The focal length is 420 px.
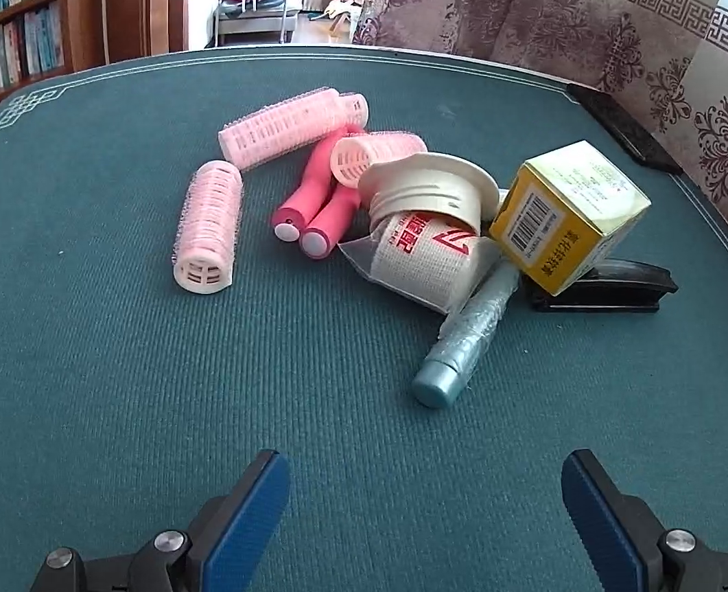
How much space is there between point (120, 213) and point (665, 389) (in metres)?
0.32

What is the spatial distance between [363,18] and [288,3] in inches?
120.03

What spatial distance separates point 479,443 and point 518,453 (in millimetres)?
17

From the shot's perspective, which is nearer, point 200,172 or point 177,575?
point 177,575

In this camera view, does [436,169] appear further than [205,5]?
No

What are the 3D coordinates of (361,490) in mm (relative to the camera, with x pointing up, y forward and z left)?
(-68, 137, 2)

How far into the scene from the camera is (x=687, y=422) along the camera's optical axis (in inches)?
6.45

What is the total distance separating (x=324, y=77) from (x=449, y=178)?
247 millimetres

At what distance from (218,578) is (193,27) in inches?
129.59

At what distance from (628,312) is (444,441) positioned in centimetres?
14.3

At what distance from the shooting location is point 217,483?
0.434 feet

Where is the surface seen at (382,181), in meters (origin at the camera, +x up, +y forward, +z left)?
(0.052, 0.186, -0.007)

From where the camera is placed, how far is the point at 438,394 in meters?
0.15

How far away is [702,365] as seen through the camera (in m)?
0.19

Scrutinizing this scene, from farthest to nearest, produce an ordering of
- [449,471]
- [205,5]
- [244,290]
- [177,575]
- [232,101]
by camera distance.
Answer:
[205,5]
[232,101]
[244,290]
[449,471]
[177,575]

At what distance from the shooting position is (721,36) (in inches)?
10.19

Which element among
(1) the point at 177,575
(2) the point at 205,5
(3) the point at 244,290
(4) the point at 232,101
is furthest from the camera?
(2) the point at 205,5

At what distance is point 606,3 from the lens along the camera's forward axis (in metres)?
0.41

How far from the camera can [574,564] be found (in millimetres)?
120

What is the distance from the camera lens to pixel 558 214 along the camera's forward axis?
15.3cm

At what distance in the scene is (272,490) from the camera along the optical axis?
0.331 feet

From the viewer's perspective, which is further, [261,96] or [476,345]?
[261,96]

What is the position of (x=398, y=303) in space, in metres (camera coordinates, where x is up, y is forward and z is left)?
(-0.004, 0.194, -0.016)
